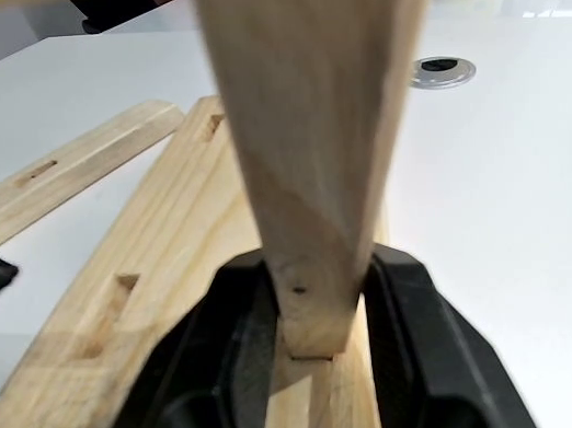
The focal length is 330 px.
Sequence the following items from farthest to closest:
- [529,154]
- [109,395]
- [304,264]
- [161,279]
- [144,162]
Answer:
[144,162], [529,154], [161,279], [109,395], [304,264]

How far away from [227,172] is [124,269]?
72 mm

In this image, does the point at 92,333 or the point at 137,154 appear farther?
the point at 137,154

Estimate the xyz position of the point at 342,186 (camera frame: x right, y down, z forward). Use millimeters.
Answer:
(9, -4, 53)

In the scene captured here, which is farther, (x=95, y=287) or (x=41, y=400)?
(x=95, y=287)

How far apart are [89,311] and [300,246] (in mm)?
113

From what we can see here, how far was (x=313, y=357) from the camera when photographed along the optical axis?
4.19 inches

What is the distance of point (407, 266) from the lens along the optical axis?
0.234 feet

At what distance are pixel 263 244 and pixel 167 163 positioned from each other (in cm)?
16.1

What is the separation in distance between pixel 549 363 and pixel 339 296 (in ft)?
0.279

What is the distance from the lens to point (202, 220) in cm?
16.1

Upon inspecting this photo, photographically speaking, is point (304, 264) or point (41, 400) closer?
point (304, 264)

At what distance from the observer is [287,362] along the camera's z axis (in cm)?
10.7

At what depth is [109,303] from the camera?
13.7 centimetres

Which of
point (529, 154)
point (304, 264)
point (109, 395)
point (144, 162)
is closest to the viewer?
point (304, 264)

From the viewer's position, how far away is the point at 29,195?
0.230m

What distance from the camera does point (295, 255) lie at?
6.5cm

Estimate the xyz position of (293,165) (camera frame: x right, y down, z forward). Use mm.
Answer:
(1, -7, 52)

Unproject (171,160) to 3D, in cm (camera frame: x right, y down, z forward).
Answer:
(-6.8, -3.2, 20.8)

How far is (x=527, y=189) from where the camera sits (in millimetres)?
161

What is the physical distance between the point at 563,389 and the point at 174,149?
22.0 cm

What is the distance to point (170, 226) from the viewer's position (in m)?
0.164

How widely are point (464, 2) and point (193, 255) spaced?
0.448m
